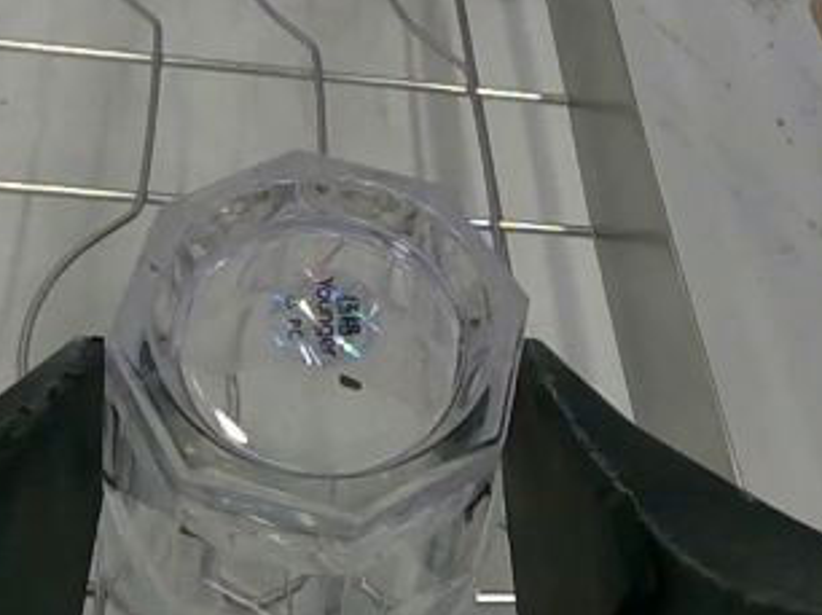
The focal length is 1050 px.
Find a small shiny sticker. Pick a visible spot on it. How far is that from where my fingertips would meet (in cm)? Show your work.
Where the fingertips would meet: at (302, 415), depth ≈ 14.8 cm
Small shiny sticker: at (323, 320), depth ≈ 12.9 cm
Forward = object depth − fingertip depth = 12.9 − 14.8 = -1.9 cm
Right of the fingertips ≈ 0.4 cm
Down from the fingertips ≈ -1.5 cm
Distance = √(forward² + right² + down²) = √((-1.9)² + 0.4² + (-1.5)²) = 2.5 cm
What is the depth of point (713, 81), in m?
0.35
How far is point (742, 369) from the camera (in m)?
0.28
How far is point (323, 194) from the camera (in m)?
0.13
